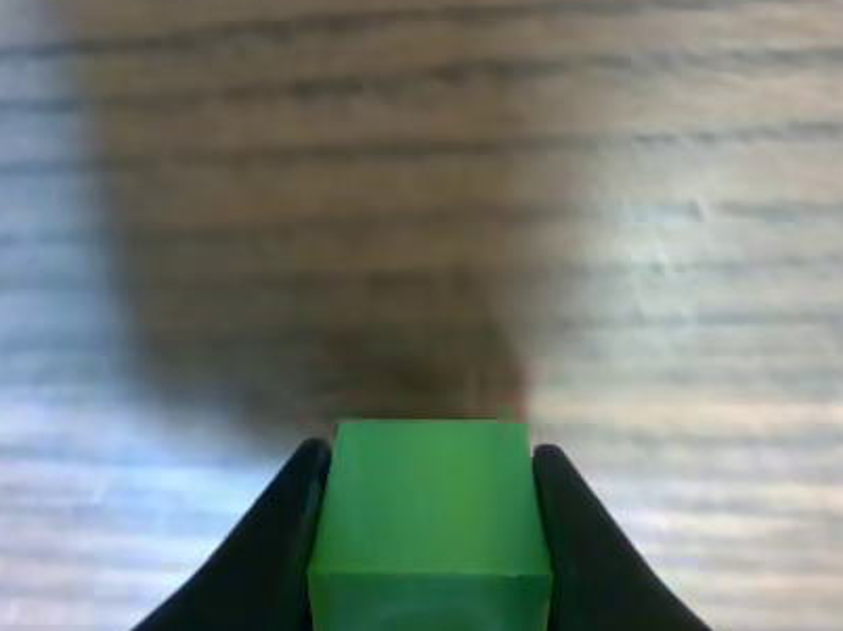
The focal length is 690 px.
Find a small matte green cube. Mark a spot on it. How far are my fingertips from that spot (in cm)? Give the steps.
Where the fingertips would meet: at (433, 475), depth ≈ 9.8 cm
Small matte green cube: at (433, 560), depth ≈ 7.0 cm
Forward = object depth - fingertip depth = 7.0 - 9.8 = -2.8 cm
Right of the fingertips ≈ 0.0 cm
Down from the fingertips ≈ 0.1 cm
Distance = sqrt(forward^2 + right^2 + down^2) = sqrt((-2.8)^2 + 0.0^2 + 0.1^2) = 2.8 cm
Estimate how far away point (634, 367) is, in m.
0.100
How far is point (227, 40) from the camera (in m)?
0.080
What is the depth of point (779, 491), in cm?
11.2
